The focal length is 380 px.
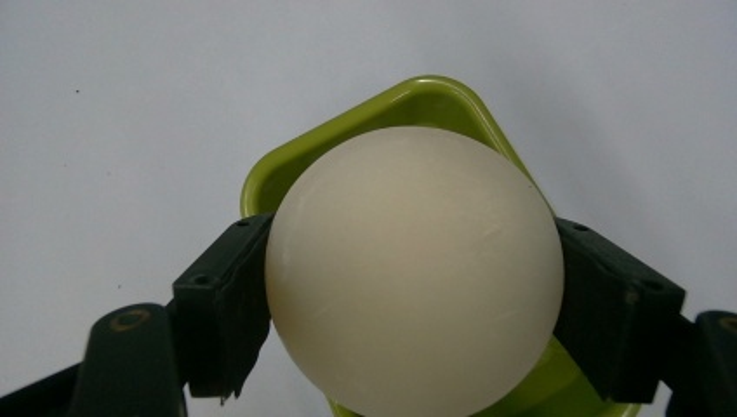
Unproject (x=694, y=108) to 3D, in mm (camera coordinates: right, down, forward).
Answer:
(139, -43, 160)

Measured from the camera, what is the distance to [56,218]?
0.558ft

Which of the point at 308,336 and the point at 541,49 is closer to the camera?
the point at 308,336

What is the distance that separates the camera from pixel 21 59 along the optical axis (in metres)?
0.19

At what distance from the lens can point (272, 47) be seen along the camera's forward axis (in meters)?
0.18

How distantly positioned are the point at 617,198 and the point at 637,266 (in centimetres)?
10.2

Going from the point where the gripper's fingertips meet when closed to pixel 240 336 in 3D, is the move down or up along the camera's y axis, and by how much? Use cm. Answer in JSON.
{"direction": "down", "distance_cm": 1.7}

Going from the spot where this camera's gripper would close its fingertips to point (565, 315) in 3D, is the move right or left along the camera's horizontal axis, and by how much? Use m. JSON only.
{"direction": "right", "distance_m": 0.035}

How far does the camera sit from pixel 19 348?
160mm

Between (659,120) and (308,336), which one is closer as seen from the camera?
(308,336)

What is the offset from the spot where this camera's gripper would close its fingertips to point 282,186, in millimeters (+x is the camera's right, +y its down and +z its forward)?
(-39, -14, 22)

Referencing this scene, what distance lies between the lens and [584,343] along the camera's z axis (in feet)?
0.25

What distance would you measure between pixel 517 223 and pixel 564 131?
4.32 inches

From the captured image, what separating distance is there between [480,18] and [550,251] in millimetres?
137

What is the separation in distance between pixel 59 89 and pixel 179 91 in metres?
0.06

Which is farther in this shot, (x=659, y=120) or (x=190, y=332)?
(x=659, y=120)

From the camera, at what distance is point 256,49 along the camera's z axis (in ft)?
0.59

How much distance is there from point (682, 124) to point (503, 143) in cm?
9.6

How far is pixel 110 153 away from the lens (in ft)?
0.57

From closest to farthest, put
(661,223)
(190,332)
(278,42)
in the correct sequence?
(190,332)
(661,223)
(278,42)

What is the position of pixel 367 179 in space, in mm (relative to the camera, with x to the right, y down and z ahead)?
(0, -6, 74)

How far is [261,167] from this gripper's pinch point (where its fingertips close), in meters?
0.05

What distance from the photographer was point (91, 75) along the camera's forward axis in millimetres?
183

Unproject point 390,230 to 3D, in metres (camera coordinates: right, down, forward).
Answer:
(0.004, 0.004, 0.072)

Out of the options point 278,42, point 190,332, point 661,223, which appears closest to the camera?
point 190,332

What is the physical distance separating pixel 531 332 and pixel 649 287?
0.89 inches

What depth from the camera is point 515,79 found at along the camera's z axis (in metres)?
0.17
